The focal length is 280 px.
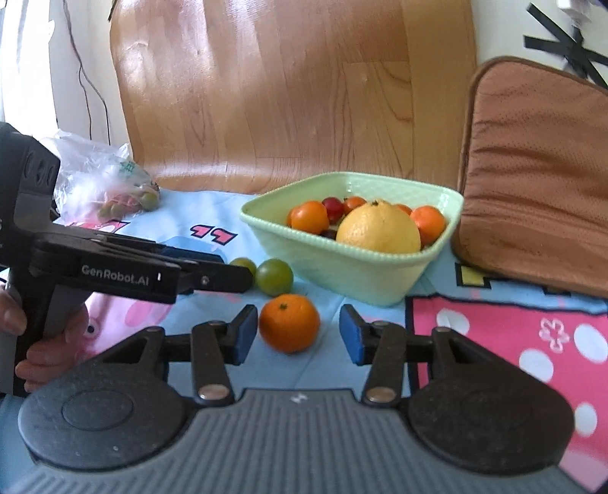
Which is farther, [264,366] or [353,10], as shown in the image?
[353,10]

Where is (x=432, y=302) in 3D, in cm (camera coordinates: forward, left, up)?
(19.4, -10.3, -4.4)

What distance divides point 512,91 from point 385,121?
0.190 metres

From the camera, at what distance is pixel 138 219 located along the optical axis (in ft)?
1.357

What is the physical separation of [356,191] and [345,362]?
9.15 inches

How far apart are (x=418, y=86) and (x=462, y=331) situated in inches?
12.08

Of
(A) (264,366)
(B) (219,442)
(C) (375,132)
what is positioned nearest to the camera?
(B) (219,442)

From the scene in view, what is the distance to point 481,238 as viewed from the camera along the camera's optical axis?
0.254 metres

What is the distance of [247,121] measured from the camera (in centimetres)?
45.6

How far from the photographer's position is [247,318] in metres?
0.116

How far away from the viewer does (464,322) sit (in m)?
0.170

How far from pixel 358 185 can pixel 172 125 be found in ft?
1.477

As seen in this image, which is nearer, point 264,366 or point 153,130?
point 264,366

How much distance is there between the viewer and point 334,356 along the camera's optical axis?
0.165 meters

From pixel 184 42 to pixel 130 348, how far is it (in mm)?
570

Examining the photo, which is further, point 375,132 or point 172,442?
point 375,132

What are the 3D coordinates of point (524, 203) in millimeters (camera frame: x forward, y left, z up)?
(285, -305, 55)

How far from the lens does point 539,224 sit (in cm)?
26.6

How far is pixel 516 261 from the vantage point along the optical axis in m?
0.204

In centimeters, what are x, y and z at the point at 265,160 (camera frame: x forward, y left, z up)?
(48.5, 5.4, 14.8)

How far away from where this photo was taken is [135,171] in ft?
1.521

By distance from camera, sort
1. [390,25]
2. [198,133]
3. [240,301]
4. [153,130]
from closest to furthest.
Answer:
[240,301]
[390,25]
[198,133]
[153,130]

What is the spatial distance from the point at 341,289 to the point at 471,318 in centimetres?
10.3
